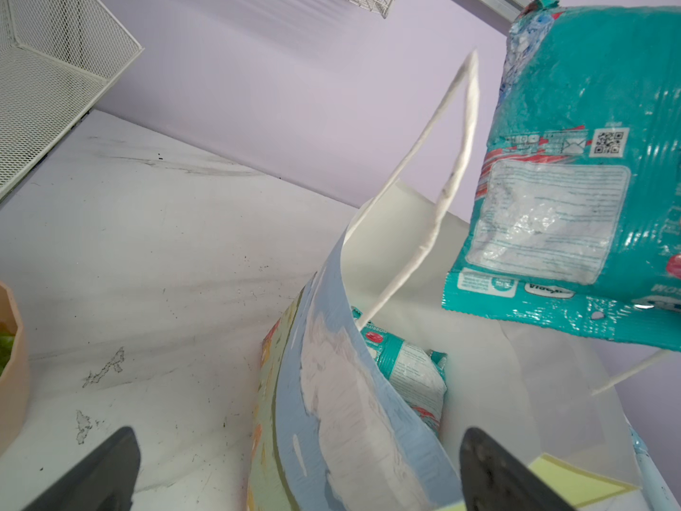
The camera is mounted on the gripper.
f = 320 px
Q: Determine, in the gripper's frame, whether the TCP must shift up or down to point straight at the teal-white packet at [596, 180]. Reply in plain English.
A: In the gripper's own frame, the vertical direction toward the teal-white packet at [596, 180] is up.
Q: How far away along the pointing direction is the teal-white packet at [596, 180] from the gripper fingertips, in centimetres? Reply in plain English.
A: Along where the gripper points, the separation between its tips and the teal-white packet at [596, 180] is 9.6 cm.
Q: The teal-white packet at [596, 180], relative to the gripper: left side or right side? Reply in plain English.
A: The teal-white packet at [596, 180] lies to the gripper's right.
